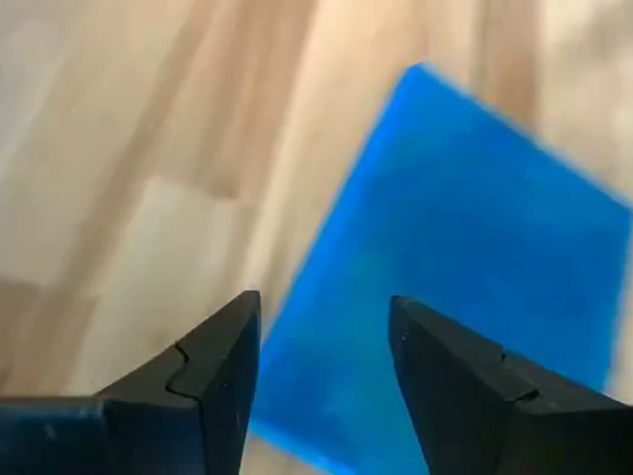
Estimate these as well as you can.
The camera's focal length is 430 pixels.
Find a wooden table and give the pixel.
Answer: x=67, y=198
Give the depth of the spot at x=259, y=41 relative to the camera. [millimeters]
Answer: 211
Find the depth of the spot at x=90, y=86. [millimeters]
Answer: 171
